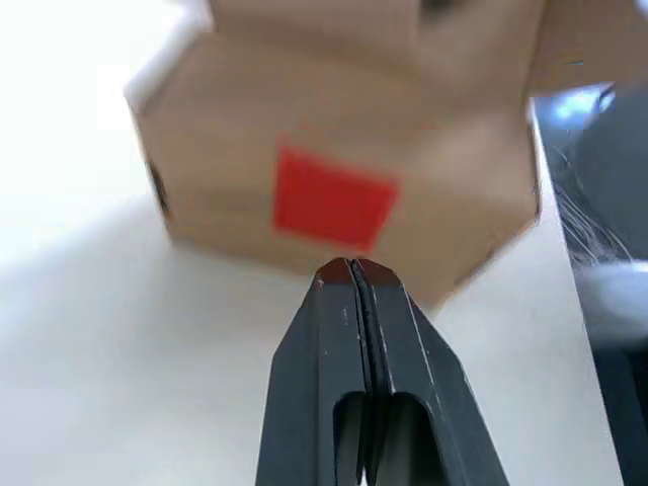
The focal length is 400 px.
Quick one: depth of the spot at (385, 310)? 69 mm
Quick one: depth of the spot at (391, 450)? 62 mm
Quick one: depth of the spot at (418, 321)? 69 mm
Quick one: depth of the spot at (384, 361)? 61 mm
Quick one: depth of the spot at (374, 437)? 62 mm
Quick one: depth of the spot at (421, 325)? 68 mm
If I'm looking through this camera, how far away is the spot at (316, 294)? 74 mm
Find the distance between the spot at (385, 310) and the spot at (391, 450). 22 mm
